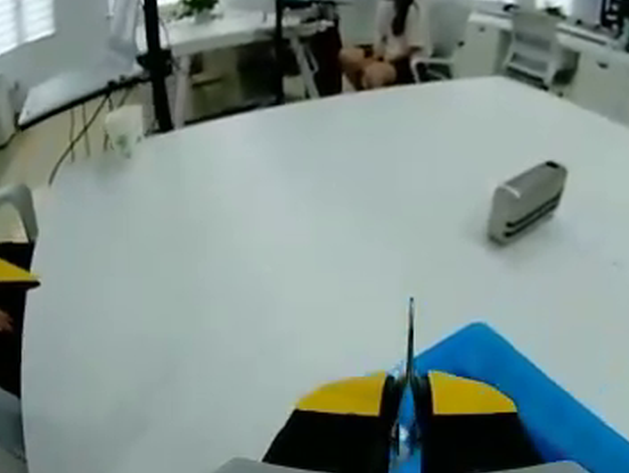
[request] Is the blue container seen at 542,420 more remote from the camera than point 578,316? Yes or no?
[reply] no
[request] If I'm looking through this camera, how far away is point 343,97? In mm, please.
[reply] about 772 millimeters
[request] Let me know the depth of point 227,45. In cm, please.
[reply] about 186.0 centimeters
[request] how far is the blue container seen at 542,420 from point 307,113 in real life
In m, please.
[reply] about 0.639 meters
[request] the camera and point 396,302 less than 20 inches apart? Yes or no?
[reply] yes
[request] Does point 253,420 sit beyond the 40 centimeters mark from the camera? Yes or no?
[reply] no
